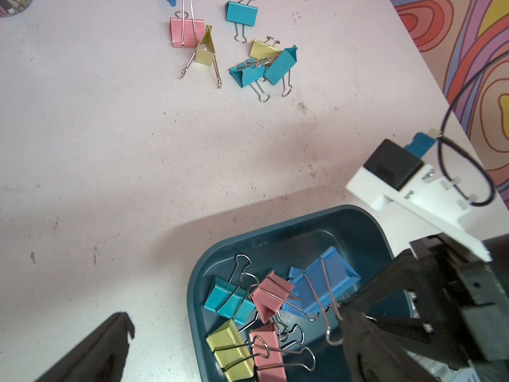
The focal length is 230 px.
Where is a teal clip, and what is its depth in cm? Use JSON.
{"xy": [284, 62], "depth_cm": 34.3}
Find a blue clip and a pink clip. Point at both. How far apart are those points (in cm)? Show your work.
Blue clip: at (343, 276), depth ~ 21.6 cm
Pink clip: at (191, 41), depth ~ 35.1 cm
Difference in the image plane ~ 34.0 cm
Depth difference = 35.1 - 21.6 = 13.5 cm
Distance = sqrt(difference in the image plane**2 + depth difference**2) = sqrt(34.0**2 + 13.5**2) = 36.6 cm
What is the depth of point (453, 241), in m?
0.152
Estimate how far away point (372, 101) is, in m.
0.436
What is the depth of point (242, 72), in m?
0.350
